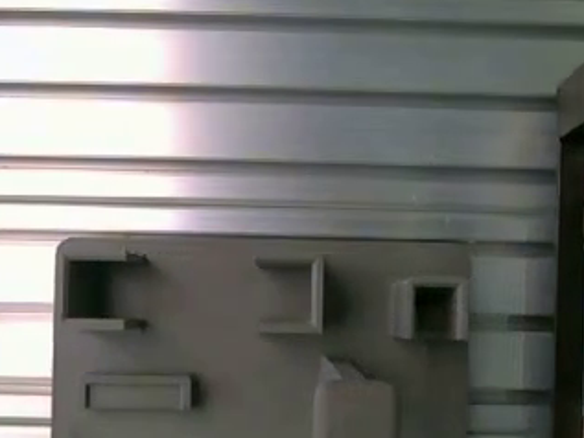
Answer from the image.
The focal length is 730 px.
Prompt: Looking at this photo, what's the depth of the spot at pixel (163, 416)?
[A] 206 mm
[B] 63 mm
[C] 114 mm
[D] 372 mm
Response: D

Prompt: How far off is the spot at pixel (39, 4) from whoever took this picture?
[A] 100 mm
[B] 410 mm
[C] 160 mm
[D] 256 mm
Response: B

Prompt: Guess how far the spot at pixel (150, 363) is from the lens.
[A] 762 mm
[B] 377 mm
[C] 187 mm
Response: B

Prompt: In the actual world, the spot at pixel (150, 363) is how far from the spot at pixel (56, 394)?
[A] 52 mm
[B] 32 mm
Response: A

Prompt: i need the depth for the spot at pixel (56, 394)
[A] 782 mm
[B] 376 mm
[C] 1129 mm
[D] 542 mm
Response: B

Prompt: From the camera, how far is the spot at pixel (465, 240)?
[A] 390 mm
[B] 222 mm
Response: A

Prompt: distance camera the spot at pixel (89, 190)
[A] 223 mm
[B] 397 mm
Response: B

